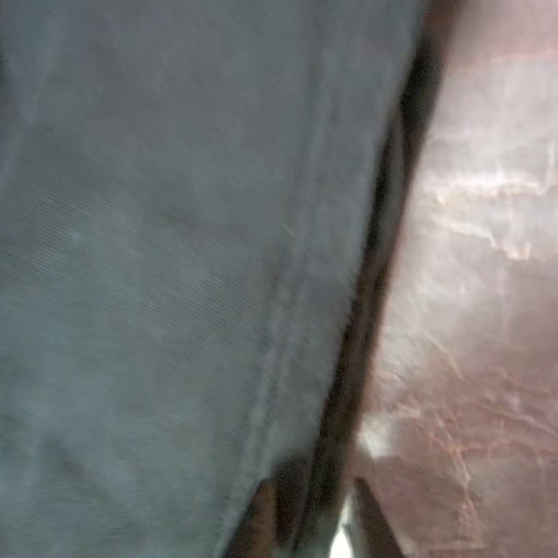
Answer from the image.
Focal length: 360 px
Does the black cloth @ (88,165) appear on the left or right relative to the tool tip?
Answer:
left
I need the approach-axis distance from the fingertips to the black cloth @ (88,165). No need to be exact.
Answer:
56 millimetres
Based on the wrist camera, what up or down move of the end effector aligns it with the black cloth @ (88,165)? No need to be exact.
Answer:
up by 71 millimetres
